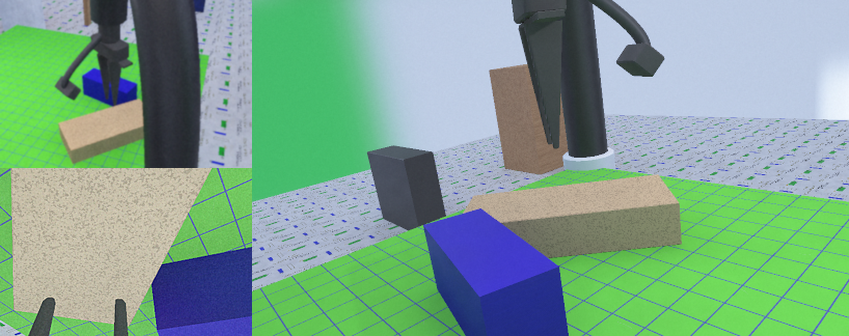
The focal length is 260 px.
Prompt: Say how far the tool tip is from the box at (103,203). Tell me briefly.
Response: Measured from the fingertips, the box at (103,203) is 6.0 centimetres away.

